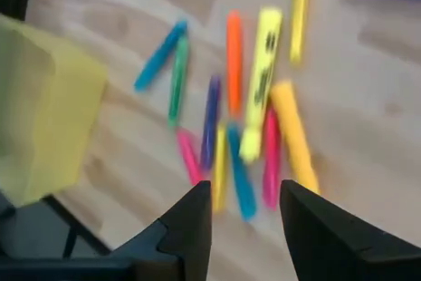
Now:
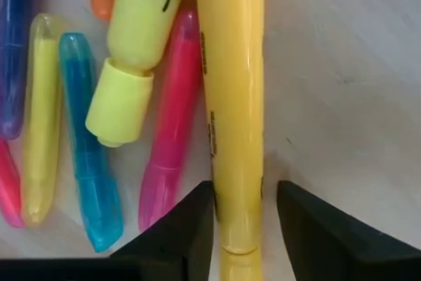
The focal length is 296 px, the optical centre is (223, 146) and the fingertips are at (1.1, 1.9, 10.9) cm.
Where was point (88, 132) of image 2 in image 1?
[239, 158]
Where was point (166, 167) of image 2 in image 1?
[272, 171]
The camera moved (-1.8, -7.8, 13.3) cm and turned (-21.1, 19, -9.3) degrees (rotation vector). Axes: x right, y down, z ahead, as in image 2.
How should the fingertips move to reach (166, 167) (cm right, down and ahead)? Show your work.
Same point in image 1: (272, 171)
Lens distortion: small
Without the rotation = (272, 171) rotated by (21.1, -19, 9.3) degrees = (177, 59)
Disparity in y = 59 − 167 = -108 px
Pixels from centre = 59 − 146 = -87 px
Depth = (focal length × move down − pixels from centre × move ahead) / disparity = (296 × (-7.8) − (-87) × 13.3) / (-108) = (-2308.8 − (-1157.1)) / (-108) = -1151.7 / (-108) = 10.7 cm
Right of the camera = (x − centre x) × depth / focal length = (166 − 223) × 10.7 / 296 = -2.1 cm
Down from the camera = (y − centre y) × depth / focal length = (167 − 146) × 10.7 / 296 = 0.8 cm
Offset = (right, down, depth) − fingertips = (-2.1, 0.8, 10.7) − (1.1, 1.9, 10.9) = (-3.2, -1.1, -0.2) cm
Is that point where the fingertips would close? maybe
